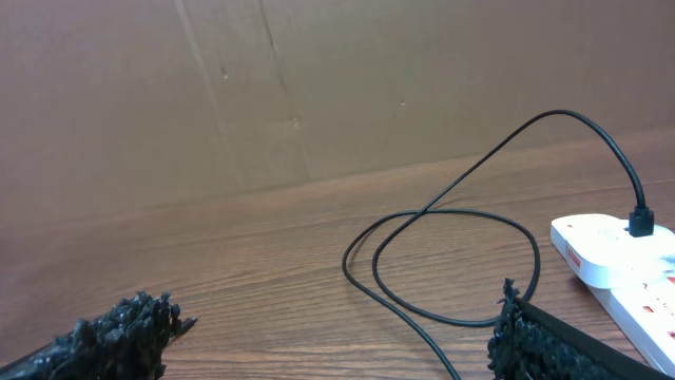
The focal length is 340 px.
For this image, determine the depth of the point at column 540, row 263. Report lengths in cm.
33.8 cm
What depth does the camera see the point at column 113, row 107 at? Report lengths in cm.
65.0 cm
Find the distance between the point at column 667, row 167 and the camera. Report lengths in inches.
17.0 in
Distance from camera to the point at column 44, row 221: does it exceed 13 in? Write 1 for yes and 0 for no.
1
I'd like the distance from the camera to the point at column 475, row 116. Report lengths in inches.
22.5 in
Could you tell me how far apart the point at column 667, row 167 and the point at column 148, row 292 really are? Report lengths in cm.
69.3 cm
